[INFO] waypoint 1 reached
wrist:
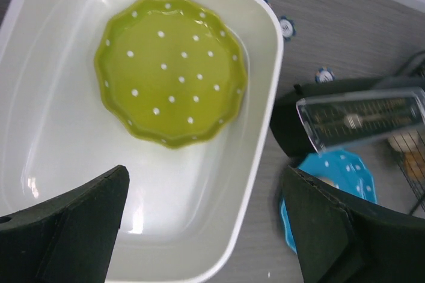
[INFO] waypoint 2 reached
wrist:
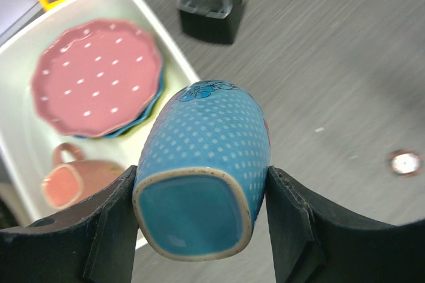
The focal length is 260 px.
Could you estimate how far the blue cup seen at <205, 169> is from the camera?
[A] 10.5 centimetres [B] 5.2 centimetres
[A] 10.5 centimetres
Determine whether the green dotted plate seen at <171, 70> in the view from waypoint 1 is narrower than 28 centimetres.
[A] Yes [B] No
[A] Yes
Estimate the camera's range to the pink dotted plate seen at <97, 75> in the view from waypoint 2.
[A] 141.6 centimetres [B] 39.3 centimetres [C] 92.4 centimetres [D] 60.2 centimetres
[B] 39.3 centimetres
